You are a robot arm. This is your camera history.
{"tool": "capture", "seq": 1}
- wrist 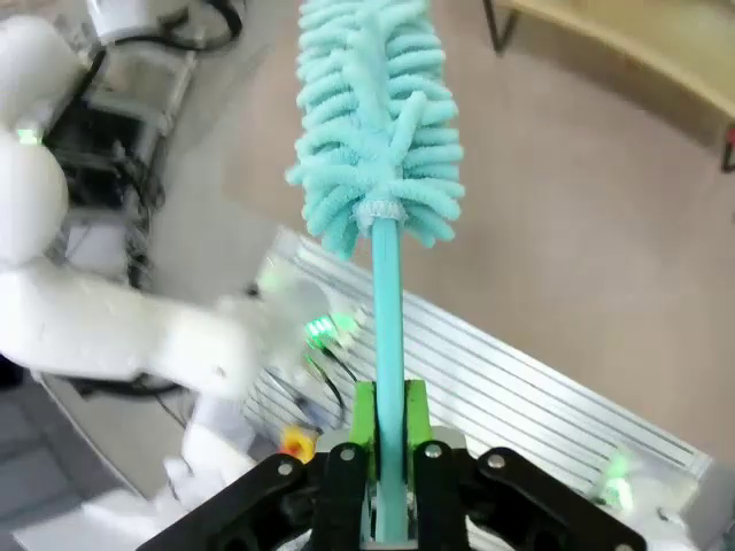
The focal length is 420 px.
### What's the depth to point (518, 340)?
22.8 inches

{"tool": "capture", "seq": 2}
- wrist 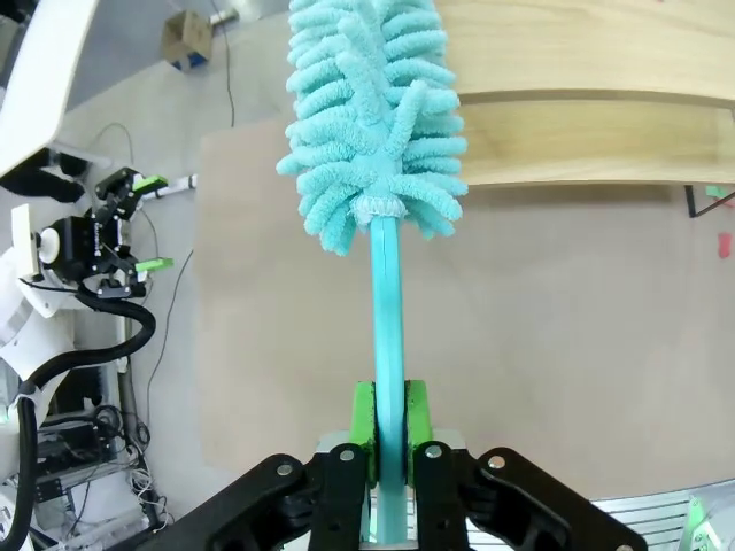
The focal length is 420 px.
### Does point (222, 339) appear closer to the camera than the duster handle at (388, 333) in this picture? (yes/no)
No

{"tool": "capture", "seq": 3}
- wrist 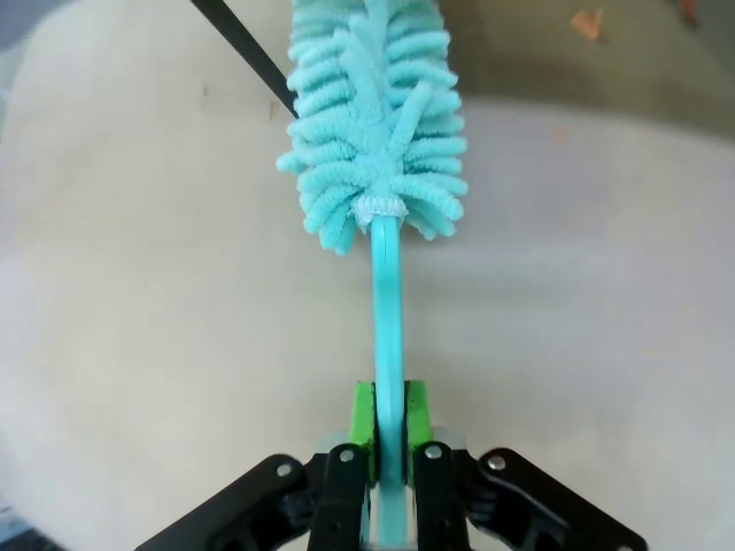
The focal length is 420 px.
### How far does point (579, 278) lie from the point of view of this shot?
8.4 inches

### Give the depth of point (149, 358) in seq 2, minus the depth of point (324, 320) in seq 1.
39.8 inches

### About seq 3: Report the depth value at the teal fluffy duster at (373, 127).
4.8 inches

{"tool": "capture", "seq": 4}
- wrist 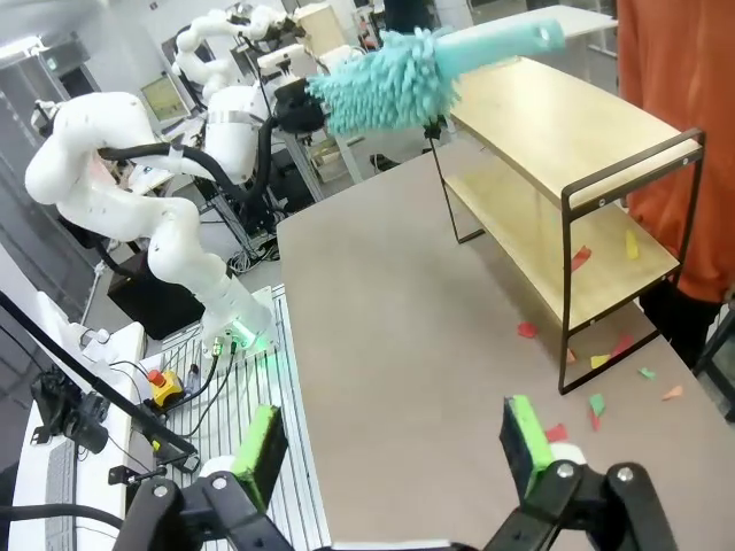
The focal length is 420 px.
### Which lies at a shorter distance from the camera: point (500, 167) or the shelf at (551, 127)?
The shelf at (551, 127)

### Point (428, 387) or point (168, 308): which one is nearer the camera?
Point (428, 387)

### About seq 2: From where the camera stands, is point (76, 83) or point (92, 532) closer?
Point (92, 532)

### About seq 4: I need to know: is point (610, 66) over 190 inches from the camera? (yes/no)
No

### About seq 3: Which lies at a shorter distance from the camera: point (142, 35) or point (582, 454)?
Point (582, 454)

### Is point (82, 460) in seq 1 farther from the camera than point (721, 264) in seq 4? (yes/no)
Yes

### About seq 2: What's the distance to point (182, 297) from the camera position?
69.8 inches

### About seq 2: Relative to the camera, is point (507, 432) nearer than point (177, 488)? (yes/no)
Yes

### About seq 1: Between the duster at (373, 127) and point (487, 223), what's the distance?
19.3 inches

